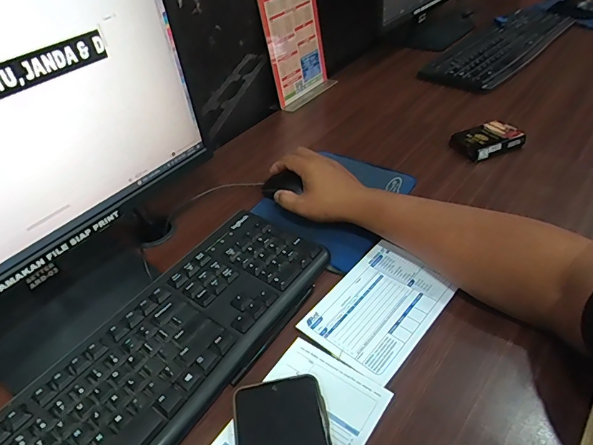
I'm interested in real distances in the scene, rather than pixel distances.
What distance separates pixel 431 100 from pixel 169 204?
603 millimetres

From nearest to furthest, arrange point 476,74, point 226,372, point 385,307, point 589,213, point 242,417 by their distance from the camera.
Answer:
point 242,417
point 226,372
point 385,307
point 589,213
point 476,74

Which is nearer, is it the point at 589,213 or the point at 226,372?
the point at 226,372

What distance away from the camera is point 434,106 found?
909mm

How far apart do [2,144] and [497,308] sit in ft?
1.665

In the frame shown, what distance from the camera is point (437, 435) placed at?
34.9 centimetres

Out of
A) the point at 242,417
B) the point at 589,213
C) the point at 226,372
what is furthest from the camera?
the point at 589,213

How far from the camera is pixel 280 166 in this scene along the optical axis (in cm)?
57.7

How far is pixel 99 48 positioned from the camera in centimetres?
41.0

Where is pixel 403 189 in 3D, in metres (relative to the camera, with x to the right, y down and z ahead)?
(0.154, -0.048, 0.598)

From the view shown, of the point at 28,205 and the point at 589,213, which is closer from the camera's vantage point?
the point at 28,205

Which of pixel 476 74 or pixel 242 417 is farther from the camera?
pixel 476 74

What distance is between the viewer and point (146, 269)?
50.2cm

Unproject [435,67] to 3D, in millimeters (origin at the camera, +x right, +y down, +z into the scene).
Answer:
(288, -320, 867)

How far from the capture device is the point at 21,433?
0.360 m

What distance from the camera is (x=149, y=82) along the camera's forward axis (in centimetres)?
47.1

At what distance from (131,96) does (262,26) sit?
0.361 m

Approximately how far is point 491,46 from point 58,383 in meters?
1.051

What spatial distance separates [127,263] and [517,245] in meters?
0.432

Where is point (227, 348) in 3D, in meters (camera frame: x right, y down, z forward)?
(-0.068, 0.124, 0.407)

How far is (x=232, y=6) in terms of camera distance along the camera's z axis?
672 millimetres

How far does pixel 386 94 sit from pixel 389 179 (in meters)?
0.305

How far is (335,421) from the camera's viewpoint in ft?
1.177
